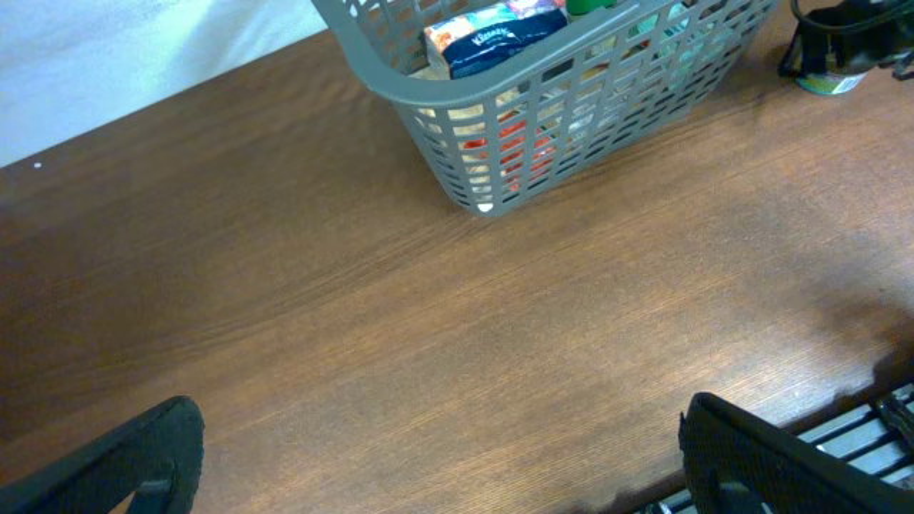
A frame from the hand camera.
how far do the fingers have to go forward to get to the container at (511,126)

approximately 29.9 centimeters

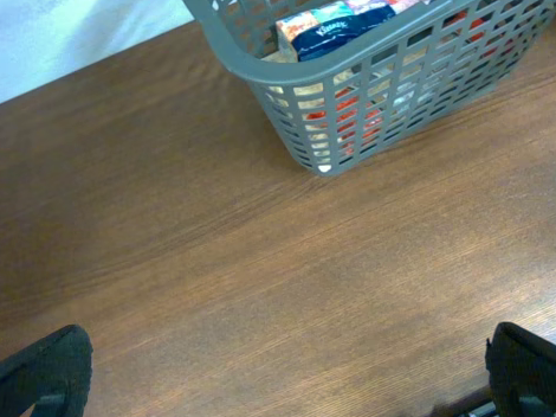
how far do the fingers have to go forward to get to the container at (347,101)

approximately 30.8 centimeters

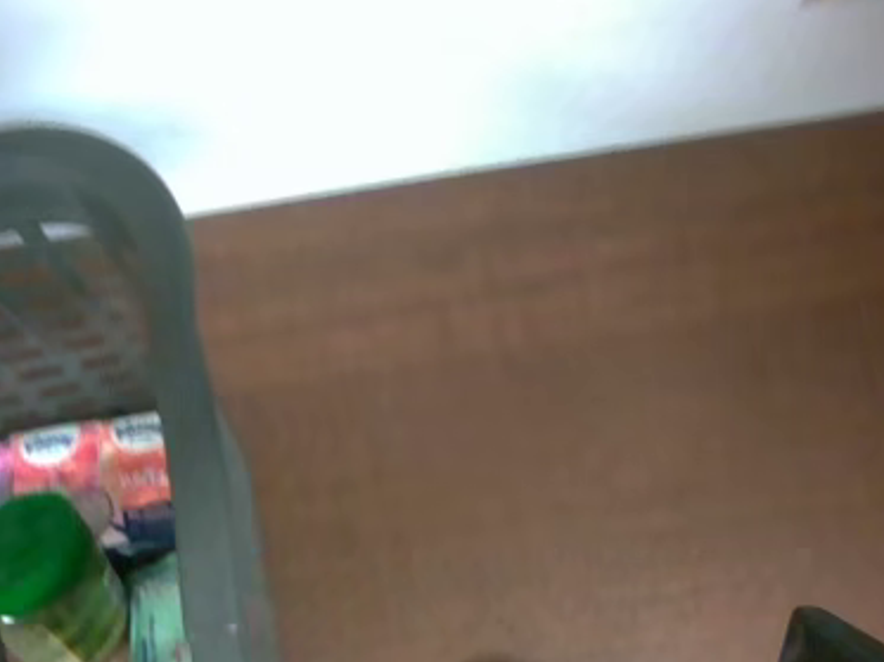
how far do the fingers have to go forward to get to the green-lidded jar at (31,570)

approximately 23.0 centimeters

